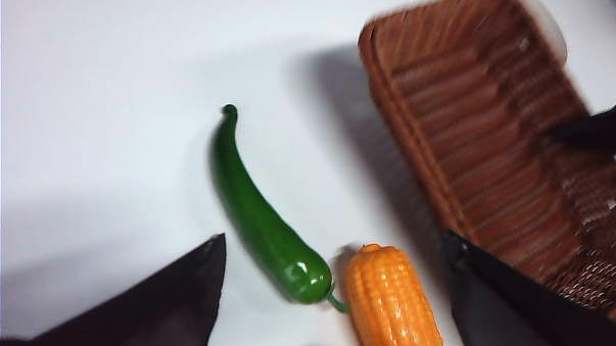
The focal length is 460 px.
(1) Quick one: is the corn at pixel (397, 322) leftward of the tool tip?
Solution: Nope
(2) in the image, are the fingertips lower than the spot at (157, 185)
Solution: Yep.
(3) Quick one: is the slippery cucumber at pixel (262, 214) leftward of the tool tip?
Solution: Yep
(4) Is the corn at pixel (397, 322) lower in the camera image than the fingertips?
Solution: Yep.
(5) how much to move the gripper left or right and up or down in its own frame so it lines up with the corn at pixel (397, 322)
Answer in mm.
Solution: Right 40 millimetres; down 133 millimetres.
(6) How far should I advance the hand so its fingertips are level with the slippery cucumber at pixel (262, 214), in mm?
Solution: 166 millimetres.
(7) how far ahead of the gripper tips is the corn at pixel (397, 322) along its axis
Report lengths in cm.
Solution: Roughly 12.6 centimetres.
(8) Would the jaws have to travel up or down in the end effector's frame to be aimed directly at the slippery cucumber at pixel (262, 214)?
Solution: Down.
